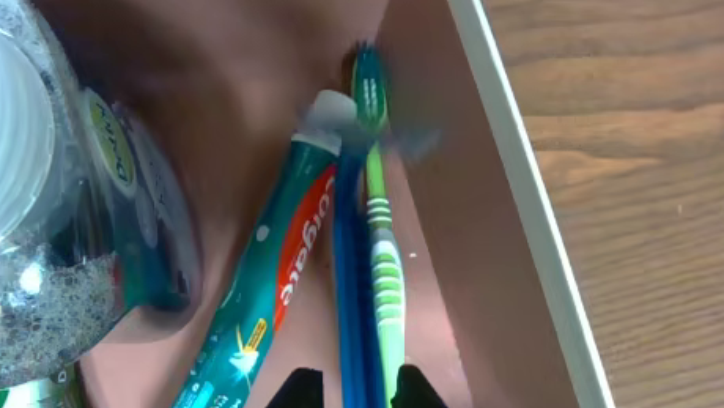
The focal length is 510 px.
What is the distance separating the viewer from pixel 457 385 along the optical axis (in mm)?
191

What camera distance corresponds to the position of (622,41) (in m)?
0.224

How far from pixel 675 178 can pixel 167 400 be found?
21.8cm

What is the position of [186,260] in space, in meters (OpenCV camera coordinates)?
(-0.055, 0.018, 0.158)

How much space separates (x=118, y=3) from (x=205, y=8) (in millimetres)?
22

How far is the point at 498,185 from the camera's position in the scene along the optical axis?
0.409ft

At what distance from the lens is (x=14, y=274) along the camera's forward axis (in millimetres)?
81

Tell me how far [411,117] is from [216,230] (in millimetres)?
81

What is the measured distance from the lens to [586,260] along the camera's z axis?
8.10 inches

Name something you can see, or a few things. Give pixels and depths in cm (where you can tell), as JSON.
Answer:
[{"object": "blue-and-green toothbrush", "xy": [373, 227]}, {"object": "reddish-pink floor", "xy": [232, 70], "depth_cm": 19.0}, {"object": "teal toothpaste tube", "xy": [266, 314], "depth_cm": 16.3}]

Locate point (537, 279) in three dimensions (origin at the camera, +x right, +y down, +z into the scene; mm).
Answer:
(40, 17, 117)

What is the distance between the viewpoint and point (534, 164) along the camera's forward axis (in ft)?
0.364

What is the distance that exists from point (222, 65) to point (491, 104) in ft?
0.350

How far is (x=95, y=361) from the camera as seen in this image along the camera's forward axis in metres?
0.173

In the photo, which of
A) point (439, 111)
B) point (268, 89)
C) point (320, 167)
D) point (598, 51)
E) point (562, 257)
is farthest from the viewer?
point (598, 51)

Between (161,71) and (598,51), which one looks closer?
(161,71)

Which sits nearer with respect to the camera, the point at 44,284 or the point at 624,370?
the point at 44,284

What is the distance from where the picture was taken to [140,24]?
0.141m
